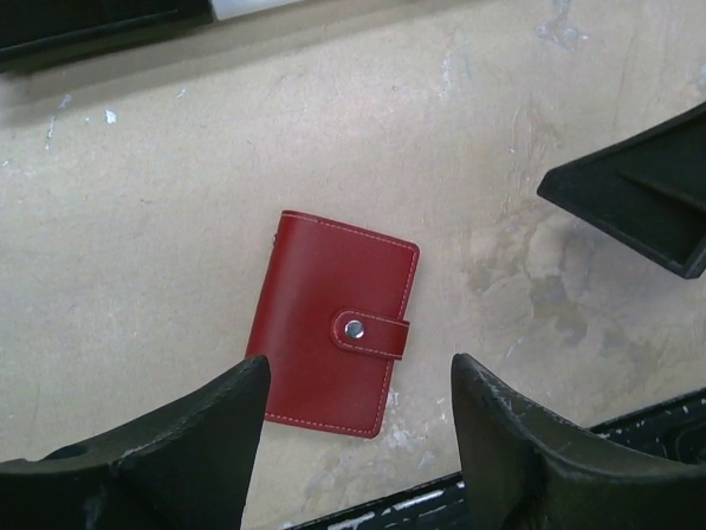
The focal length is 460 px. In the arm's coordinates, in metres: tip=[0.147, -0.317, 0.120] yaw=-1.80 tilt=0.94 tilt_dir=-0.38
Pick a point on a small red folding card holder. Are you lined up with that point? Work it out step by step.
Small red folding card holder: pixel (329, 328)
Where the gripper would land if lowered straight down: (331, 352)
Gap right in the picture ≈ -0.002 m
Gap up in the picture ≈ 0.013 m
Picture right, in the arm's axes = (cos(yaw), sin(yaw)) = (cos(-1.80), sin(-1.80)) = (-0.227, -0.974)
Picture up, in the arm's axes = (-sin(yaw), cos(yaw)) = (0.974, -0.227)
Move = gap right * picture right + gap up * picture up = -0.002 * (-0.227, -0.974) + 0.013 * (0.974, -0.227) = (0.013, -0.001) m
Target = tip + move = (0.147, -0.317) + (0.013, -0.001) = (0.160, -0.318) m
Distance to move = sqrt(0.013^2 + (-0.001)^2) = 0.013 m
Lined up (within 0.02 m)? 0.013 < 0.02, so yes
